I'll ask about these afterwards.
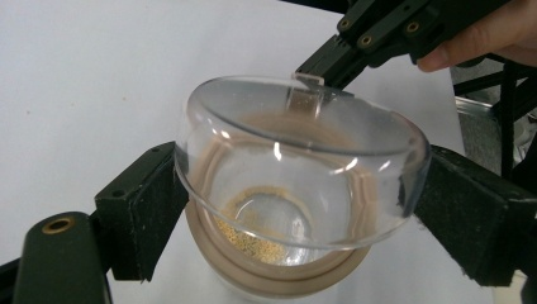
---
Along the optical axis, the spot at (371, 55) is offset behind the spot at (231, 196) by 7.4 cm.
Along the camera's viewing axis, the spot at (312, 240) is 7.4 cm out.
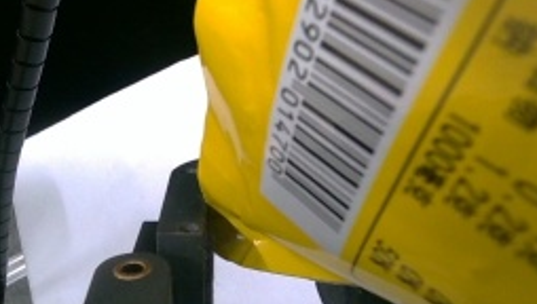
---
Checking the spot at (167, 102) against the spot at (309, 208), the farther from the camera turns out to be the spot at (167, 102).
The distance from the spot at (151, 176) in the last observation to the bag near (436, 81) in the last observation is 29.4 cm.
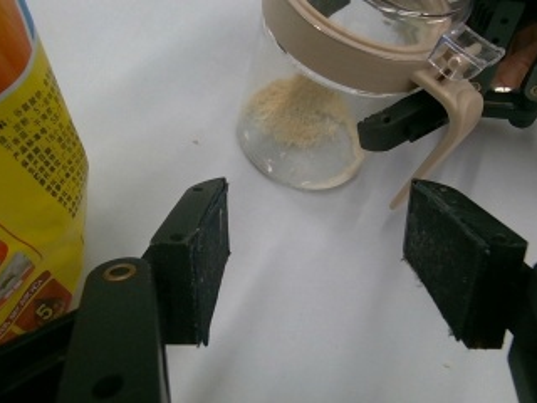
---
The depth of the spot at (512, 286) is 7.2 cm.
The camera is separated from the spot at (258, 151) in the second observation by 6.9 cm.
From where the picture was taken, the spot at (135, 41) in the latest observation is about 23.4 cm away.
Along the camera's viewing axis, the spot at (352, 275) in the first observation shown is 18.9 cm out.
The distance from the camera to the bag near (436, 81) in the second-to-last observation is 4.9 cm.
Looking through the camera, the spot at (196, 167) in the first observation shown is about 7.8 cm away.
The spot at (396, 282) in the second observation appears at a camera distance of 6.1 cm.
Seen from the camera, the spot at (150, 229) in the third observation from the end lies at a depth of 7.4 cm.
